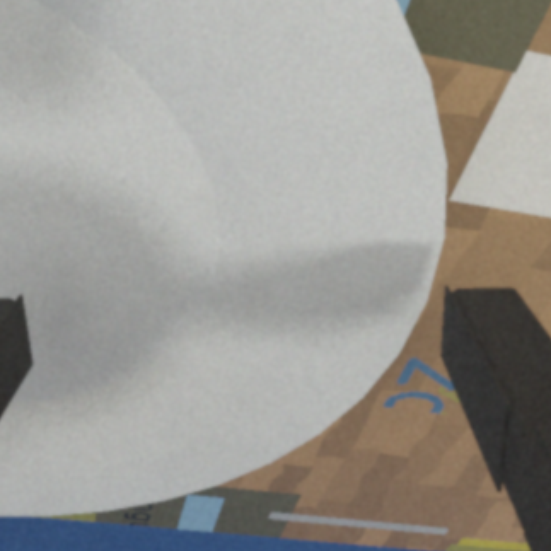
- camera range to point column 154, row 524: 30.0cm
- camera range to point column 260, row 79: 14.0cm
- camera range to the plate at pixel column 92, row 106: 15.2cm
